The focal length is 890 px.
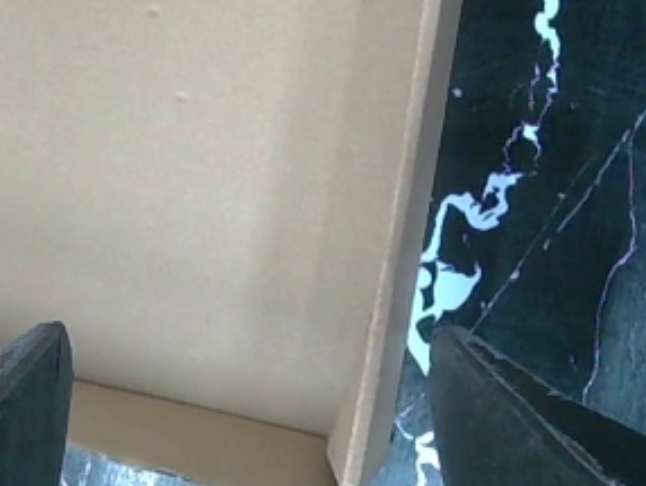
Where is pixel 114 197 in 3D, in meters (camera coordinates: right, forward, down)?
(-0.080, 0.335, -0.017)

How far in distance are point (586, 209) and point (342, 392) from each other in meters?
0.105

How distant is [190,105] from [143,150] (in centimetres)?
2.5

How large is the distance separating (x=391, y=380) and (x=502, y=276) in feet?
0.181

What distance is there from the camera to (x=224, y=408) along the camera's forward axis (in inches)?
12.86

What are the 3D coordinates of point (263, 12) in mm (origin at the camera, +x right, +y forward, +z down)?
(-22, 323, -85)

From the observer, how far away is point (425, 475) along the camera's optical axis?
0.316 meters

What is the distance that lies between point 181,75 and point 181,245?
6.4 centimetres

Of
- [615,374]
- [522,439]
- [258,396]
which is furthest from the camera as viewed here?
[258,396]

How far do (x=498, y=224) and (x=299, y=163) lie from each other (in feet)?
0.240

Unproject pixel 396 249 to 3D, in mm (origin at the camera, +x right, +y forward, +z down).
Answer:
(21, 257, 2)

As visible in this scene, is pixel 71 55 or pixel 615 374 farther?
pixel 71 55

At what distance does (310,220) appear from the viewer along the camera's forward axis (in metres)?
0.320

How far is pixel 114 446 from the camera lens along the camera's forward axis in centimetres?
28.7

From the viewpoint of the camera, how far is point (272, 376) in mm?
323

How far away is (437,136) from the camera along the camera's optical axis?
0.298 metres

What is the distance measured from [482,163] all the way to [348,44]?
64 mm

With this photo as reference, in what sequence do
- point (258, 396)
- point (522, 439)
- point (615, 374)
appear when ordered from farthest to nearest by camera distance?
point (258, 396)
point (615, 374)
point (522, 439)

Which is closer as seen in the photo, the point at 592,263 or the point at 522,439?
the point at 522,439

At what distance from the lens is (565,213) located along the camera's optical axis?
1.005ft

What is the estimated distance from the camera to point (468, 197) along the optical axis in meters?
0.312

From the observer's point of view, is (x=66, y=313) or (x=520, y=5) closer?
(x=520, y=5)

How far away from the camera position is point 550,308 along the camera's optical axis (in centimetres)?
30.7
